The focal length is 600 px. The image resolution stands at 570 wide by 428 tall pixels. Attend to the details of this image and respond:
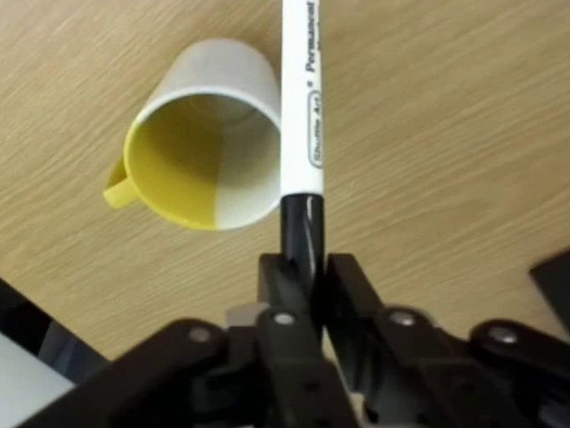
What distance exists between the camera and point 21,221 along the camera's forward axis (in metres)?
0.502

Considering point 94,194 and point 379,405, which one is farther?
point 94,194

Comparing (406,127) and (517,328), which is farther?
(406,127)

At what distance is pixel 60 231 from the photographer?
510 millimetres

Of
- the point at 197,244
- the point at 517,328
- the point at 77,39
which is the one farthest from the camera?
the point at 197,244

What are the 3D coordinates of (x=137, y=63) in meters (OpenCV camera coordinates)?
(-0.103, -0.105, 0.408)

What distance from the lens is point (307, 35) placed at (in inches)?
7.07

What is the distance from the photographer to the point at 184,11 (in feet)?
1.265

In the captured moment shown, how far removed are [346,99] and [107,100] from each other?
0.565 feet

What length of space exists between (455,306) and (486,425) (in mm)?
486

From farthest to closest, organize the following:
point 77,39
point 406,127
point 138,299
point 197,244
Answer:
point 138,299, point 197,244, point 406,127, point 77,39

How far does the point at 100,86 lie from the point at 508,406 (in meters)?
0.384

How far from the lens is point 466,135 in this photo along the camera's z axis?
446 millimetres

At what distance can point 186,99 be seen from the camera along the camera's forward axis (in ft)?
1.370

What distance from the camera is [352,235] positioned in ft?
1.663

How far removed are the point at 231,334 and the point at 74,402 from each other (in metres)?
0.041

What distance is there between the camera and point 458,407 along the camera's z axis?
0.316 feet

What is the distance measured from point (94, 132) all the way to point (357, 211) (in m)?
0.217

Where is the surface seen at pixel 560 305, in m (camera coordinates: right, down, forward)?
(0.229, 0.077, 0.536)

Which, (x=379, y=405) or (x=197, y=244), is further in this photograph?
(x=197, y=244)

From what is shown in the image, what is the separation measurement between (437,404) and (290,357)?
25mm

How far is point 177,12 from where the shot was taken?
1.267 ft

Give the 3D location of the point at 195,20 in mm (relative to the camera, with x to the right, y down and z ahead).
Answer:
(-60, -127, 390)
